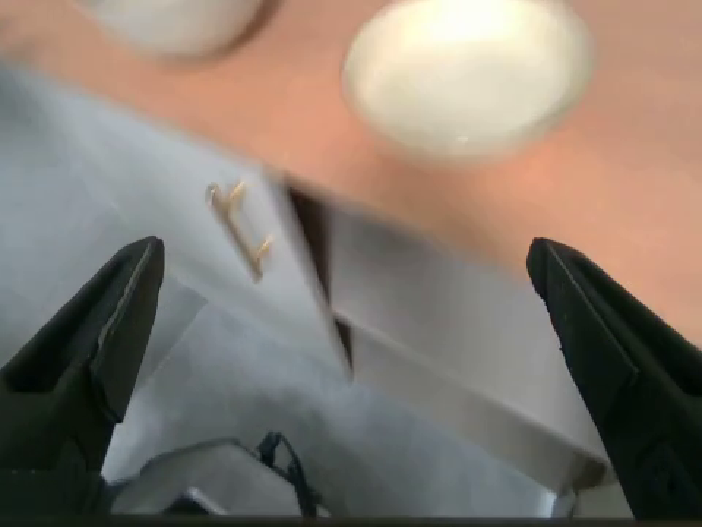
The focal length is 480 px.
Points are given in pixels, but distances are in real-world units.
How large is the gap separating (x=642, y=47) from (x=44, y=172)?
2.256 ft

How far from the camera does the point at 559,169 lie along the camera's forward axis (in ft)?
0.887

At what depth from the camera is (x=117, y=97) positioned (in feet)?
1.131

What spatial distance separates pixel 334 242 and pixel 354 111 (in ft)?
1.261

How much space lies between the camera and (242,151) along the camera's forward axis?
0.302 meters

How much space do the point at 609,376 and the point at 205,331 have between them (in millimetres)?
1073

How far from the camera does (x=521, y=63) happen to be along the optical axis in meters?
0.318

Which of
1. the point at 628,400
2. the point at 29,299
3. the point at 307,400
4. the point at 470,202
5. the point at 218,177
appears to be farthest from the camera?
the point at 307,400

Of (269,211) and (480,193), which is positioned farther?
(269,211)

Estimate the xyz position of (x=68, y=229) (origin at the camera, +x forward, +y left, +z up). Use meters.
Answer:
(0.701, 0.433, 0.053)

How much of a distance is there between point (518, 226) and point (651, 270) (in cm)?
6.2

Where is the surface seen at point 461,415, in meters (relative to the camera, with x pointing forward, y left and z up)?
(0.797, -0.179, -0.247)

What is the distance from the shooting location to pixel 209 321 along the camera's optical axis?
1.097 metres

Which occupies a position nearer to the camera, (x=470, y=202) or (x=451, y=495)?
(x=470, y=202)

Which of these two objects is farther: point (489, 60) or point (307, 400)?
point (307, 400)

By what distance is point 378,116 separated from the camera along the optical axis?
11.96 inches

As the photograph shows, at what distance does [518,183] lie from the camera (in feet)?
0.877

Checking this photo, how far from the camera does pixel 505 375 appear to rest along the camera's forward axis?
564 millimetres

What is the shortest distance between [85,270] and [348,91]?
64.0cm

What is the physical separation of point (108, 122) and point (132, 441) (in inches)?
31.65

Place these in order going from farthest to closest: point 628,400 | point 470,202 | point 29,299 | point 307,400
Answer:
point 307,400 > point 29,299 > point 470,202 > point 628,400

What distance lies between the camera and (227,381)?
3.376 ft

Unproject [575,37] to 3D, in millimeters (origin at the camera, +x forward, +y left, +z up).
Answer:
(318, -144, 146)
